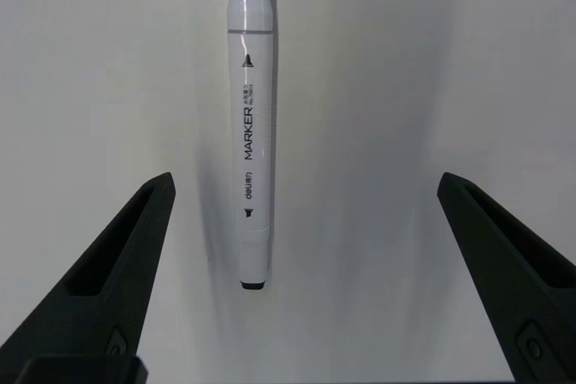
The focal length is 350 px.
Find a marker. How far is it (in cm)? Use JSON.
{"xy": [251, 167], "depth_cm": 14.1}
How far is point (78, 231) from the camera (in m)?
0.182
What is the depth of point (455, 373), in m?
0.216
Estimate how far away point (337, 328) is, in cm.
20.4
